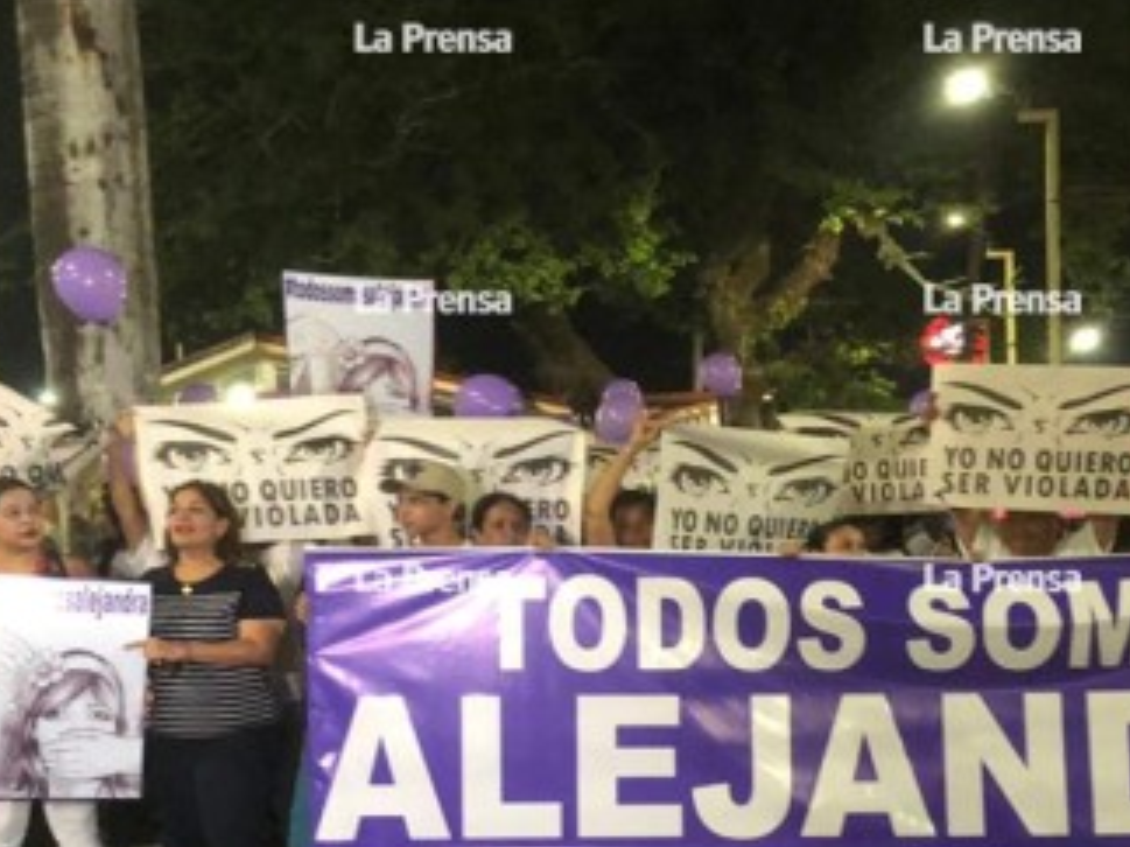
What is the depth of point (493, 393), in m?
8.445
